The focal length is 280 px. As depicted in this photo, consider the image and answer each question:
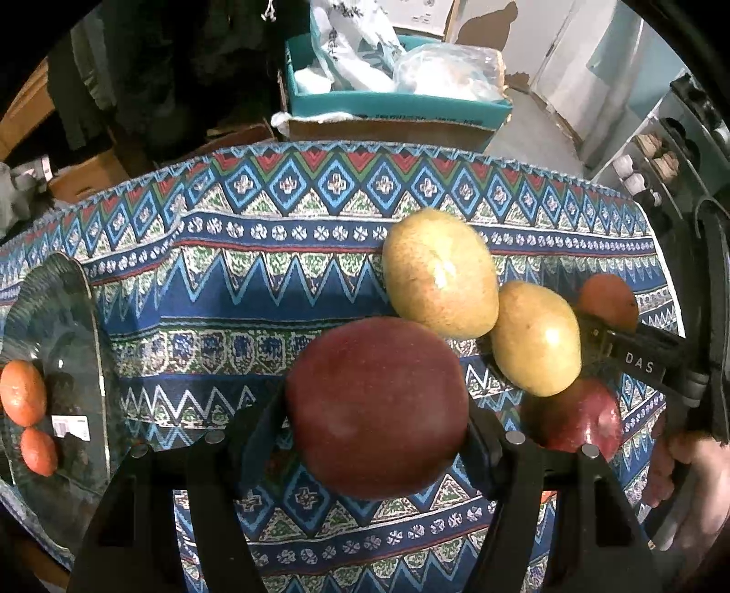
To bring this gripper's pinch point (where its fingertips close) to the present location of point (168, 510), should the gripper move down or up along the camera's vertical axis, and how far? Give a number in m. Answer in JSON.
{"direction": "down", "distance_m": 0.025}

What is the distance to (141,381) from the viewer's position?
0.456 feet

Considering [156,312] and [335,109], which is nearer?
[156,312]

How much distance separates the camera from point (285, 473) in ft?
0.435

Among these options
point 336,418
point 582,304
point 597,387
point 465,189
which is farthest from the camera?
point 465,189

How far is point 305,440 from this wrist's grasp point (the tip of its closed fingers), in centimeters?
5.3

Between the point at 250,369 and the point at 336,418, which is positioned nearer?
the point at 336,418

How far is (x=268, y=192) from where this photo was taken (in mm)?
185

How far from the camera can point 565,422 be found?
0.131m

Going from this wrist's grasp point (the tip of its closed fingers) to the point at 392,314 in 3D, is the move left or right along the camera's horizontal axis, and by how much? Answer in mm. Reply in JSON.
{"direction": "right", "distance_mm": 19}

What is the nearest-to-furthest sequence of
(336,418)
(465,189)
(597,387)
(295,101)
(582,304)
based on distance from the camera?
1. (336,418)
2. (597,387)
3. (582,304)
4. (465,189)
5. (295,101)

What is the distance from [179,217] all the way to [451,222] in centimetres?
17.9

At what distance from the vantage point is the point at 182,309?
139 millimetres

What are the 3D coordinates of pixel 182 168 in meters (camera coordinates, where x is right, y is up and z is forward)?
(-0.157, 0.122, 0.185)

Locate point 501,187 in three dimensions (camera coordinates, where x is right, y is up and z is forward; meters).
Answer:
(0.127, 0.111, 0.218)

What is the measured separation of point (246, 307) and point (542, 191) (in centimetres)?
28.9

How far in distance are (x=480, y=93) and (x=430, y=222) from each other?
1.294 feet

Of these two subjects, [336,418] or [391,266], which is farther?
[391,266]

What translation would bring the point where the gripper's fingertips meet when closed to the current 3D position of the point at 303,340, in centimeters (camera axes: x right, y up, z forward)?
(-3.5, 1.6, 3.2)

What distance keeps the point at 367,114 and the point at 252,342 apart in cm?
33.4

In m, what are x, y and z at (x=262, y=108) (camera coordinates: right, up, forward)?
(-0.246, 0.486, 0.525)

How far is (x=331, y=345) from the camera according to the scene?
9.0cm

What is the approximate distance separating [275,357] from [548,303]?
0.547 ft

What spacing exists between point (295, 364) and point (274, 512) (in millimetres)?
102

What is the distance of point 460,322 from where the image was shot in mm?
141

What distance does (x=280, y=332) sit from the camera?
0.159 metres

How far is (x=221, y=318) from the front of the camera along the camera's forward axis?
5.82 inches
